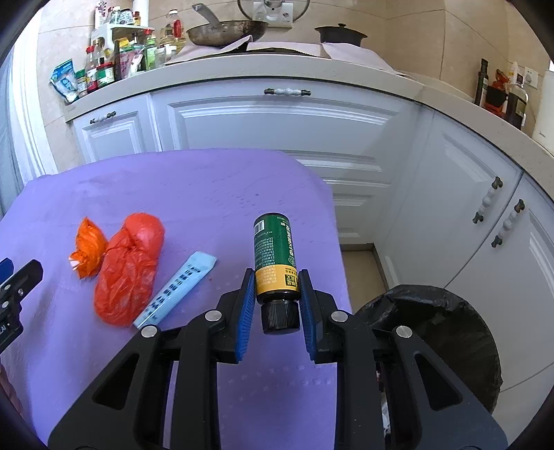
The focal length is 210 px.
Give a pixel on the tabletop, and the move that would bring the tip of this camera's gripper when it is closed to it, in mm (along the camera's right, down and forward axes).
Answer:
(215,194), offset (-74, -71, 112)

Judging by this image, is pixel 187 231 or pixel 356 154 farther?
pixel 356 154

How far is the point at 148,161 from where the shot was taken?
307 mm

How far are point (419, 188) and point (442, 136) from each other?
0.187 metres

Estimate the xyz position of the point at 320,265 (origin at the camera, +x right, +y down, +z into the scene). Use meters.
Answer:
(0.035, 0.034, 0.171)

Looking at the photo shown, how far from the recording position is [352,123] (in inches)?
21.26

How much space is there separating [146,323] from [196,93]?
1.857 ft

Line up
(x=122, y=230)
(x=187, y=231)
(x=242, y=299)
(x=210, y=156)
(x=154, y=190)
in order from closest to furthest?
(x=242, y=299) → (x=122, y=230) → (x=187, y=231) → (x=154, y=190) → (x=210, y=156)

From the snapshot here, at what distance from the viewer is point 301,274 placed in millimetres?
113

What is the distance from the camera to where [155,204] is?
22.8cm

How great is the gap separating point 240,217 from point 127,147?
61.5cm

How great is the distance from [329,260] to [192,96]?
21.84 inches

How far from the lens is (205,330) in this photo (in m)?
0.069

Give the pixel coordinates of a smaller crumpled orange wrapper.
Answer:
[88, 248]

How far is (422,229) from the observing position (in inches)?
21.46

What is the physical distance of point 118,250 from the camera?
0.127 m

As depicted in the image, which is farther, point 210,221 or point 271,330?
point 210,221

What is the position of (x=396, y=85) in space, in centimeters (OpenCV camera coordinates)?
(32.9, -38.2, 43.1)

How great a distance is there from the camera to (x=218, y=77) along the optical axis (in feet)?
1.427

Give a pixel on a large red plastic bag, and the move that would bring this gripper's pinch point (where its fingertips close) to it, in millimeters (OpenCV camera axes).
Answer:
(126, 270), offset (-109, -3, -7)

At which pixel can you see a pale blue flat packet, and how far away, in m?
(177, 289), 0.136 m

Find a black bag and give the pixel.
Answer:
(447, 346)
